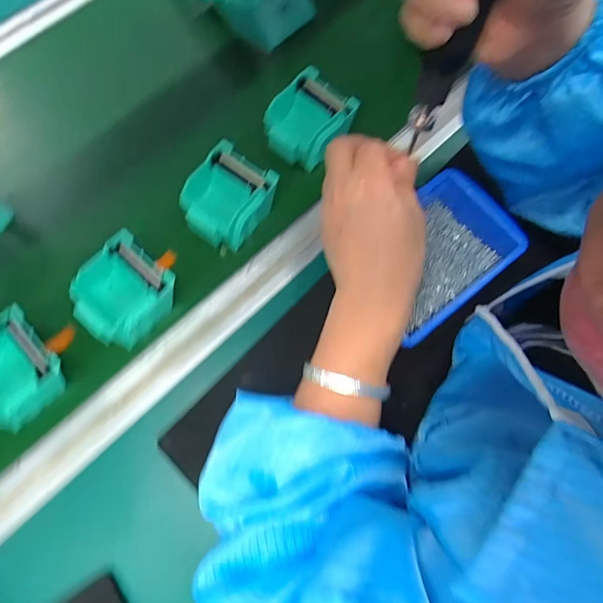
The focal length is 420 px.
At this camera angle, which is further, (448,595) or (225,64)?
(225,64)

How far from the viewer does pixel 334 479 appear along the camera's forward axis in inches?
9.78

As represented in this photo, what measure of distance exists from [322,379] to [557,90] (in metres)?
0.240

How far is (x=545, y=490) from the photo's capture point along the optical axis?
0.479ft

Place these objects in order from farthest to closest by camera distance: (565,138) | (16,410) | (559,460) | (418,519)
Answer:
(16,410)
(565,138)
(418,519)
(559,460)

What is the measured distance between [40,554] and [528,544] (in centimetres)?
37.8

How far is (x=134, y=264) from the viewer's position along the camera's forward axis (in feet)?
1.241

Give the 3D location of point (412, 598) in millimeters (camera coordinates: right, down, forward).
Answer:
(43, 116, 163)

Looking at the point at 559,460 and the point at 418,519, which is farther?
the point at 418,519

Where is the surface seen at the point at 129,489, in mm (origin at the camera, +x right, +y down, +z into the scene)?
(-148, 161, 356)

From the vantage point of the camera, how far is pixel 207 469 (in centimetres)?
27.7

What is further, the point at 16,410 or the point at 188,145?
the point at 188,145

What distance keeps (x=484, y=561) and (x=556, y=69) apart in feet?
0.912

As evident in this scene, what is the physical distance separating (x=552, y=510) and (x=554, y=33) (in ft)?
0.829

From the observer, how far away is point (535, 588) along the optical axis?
12.5cm

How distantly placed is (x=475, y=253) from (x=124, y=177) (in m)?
0.372

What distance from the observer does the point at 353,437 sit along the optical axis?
10.28 inches

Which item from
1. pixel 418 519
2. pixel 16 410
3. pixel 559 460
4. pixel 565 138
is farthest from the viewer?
pixel 16 410

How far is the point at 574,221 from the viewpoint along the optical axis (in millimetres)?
349

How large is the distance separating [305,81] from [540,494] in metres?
0.426

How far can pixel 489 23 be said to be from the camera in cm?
23.8

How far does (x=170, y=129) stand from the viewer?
18.29 inches

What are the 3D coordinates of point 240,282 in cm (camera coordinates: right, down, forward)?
(-5.9, -1.8, 40.2)
